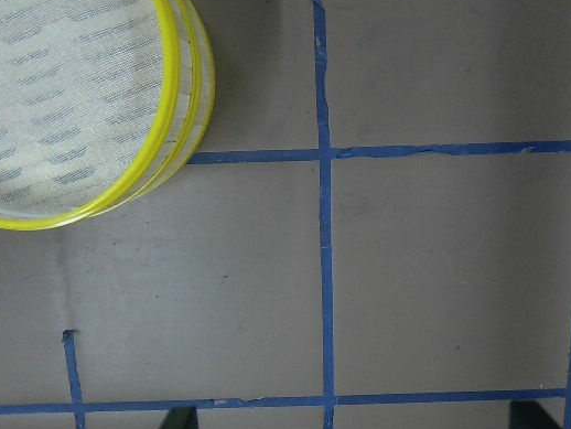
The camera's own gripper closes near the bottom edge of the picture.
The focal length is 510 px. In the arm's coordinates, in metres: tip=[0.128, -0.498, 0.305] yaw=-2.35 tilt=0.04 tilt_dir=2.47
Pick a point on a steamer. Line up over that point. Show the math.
Steamer: pixel (172, 121)
Going straight down, the gripper lands at: (324, 243)
Offset right in the picture ≈ -0.102 m
Offset up in the picture ≈ 0.105 m
Picture right, in the arm's axes = (cos(yaw), sin(yaw)) = (cos(-2.35), sin(-2.35)) = (-0.703, -0.711)
Picture up, in the arm's axes = (-sin(yaw), cos(yaw)) = (0.711, -0.703)
Move = offset right · picture right + offset up · picture up = -0.102 · (-0.703, -0.711) + 0.105 · (0.711, -0.703) = (0.146, -0.001) m
Goal = tip + move = (0.128, -0.498) + (0.146, -0.001) = (0.274, -0.499) m
Distance to move = √(0.146² + (-0.001)²) = 0.146 m
Lined up before moving (within 0.02 m)? 0.146 ≥ 0.02, so no
